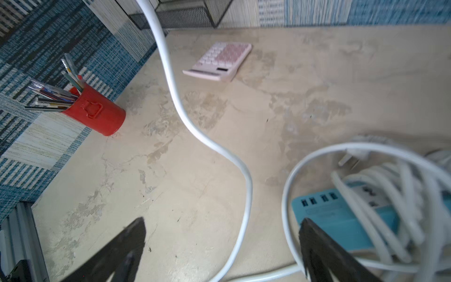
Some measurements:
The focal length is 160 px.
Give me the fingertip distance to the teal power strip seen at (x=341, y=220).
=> 126 mm
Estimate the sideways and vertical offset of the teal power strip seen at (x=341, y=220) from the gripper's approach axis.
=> right 111 mm, then down 42 mm
